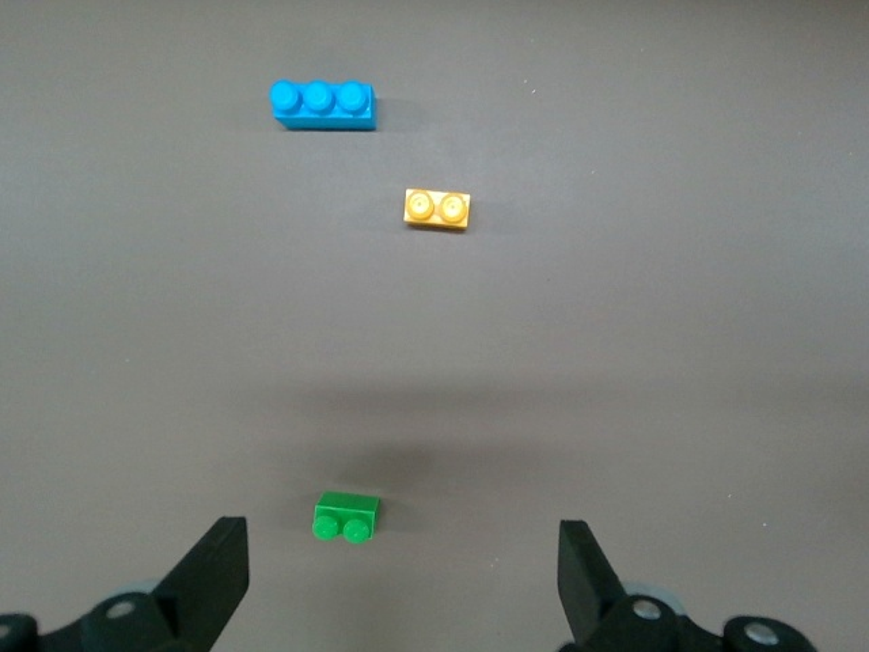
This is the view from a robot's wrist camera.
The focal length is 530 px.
Q: Relative to my fingertips, how far to the side is the green brick at (348, 515)? Give it in centimeters. Roughly is fine.
A: Left: 8 cm.
Q: Give me the fingertip distance to the blue brick at (318, 105). Give it in centimeters. Roughly is fine.
A: 43 cm.
Q: How far off is the yellow block at (436, 209) from the hand's fingertips? Give it in centimeters. Roughly is fine.
A: 38 cm.
